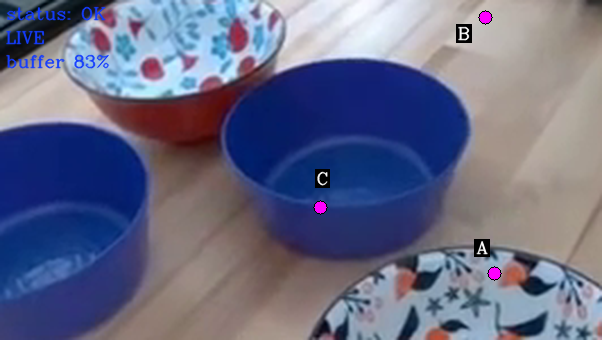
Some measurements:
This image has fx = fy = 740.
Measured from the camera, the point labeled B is 52.5cm away.
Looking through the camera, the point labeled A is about 27.3cm away.
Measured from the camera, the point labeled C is 31.8cm away.
